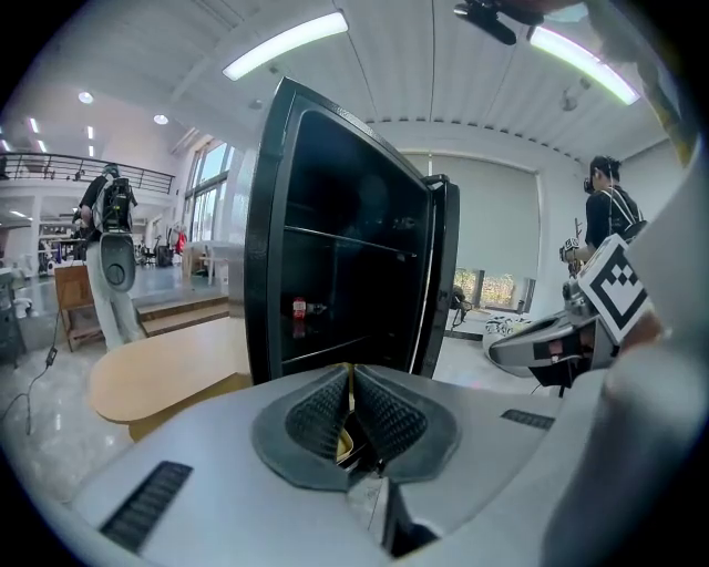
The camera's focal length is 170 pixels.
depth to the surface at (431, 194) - 12.6 in.
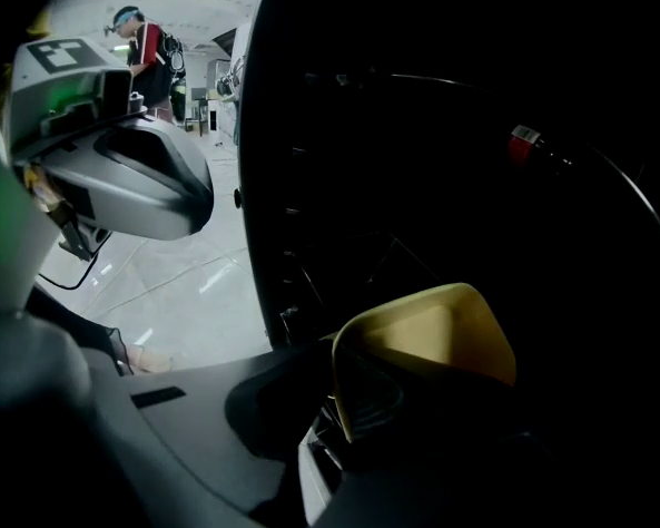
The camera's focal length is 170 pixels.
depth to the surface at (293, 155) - 5.6 in.
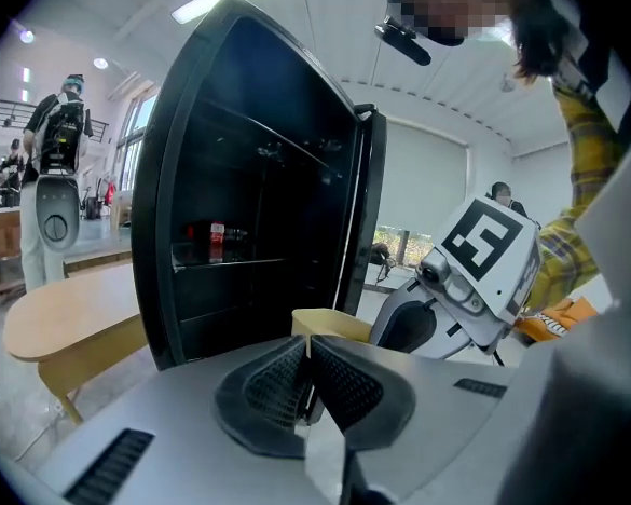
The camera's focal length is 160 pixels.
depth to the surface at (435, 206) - 81.4 in.
